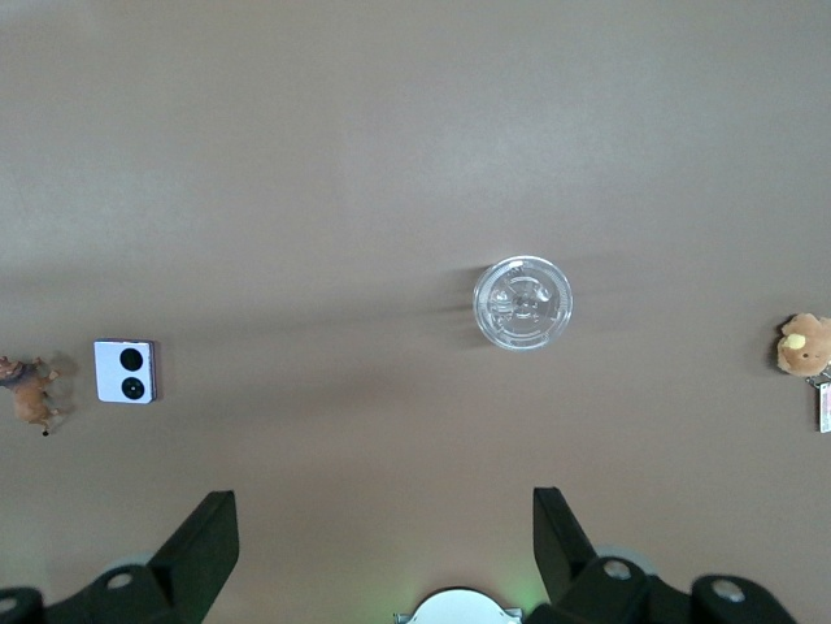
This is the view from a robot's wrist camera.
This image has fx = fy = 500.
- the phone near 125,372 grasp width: 3 inches
